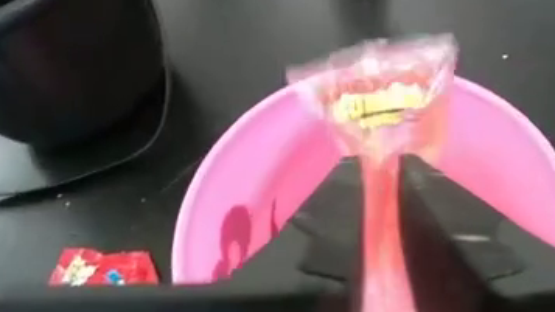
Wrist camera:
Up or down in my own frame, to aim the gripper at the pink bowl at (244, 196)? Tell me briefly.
Move the gripper down.

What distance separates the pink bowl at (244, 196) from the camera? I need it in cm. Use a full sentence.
The pink bowl appears at a camera distance of 22.8 cm.

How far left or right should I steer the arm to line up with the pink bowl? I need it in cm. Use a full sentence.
The TCP must translate sideways to align with the pink bowl, by 4.9 cm to the left.

